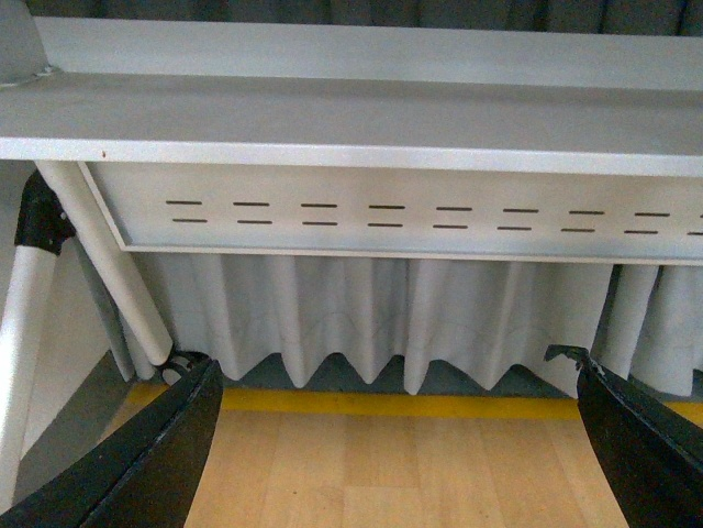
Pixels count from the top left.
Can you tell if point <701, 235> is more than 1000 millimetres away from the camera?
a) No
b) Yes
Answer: a) No
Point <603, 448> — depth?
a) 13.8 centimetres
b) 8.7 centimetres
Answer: b) 8.7 centimetres
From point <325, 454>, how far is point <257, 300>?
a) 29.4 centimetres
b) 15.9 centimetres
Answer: a) 29.4 centimetres
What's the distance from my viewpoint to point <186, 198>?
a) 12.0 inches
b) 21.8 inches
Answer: b) 21.8 inches
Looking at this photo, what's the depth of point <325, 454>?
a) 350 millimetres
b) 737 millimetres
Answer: b) 737 millimetres
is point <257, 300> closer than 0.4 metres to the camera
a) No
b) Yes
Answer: a) No
